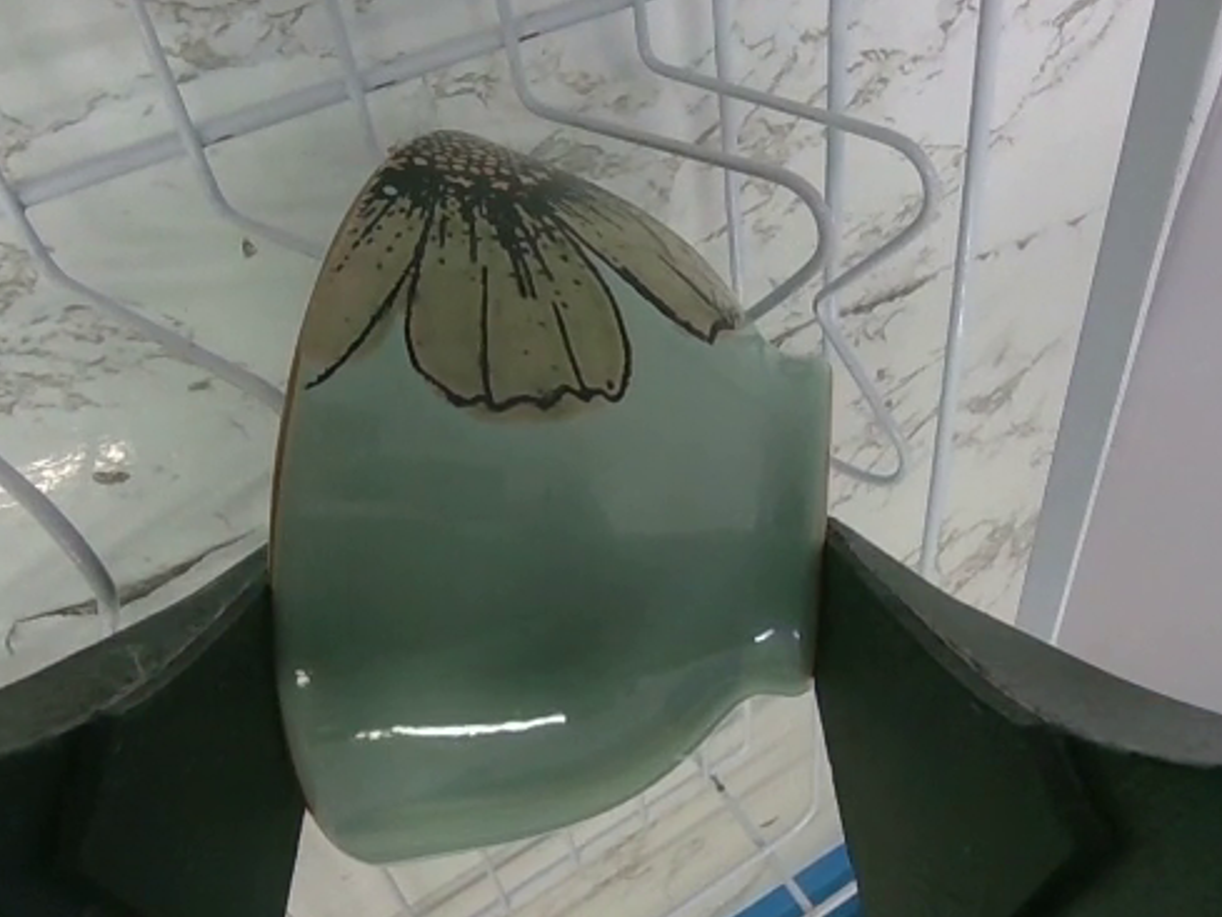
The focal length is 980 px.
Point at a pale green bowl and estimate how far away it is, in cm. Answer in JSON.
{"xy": [548, 560], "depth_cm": 11.4}
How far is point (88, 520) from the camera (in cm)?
21.5
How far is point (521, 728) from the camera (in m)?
0.115
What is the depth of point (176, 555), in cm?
23.2
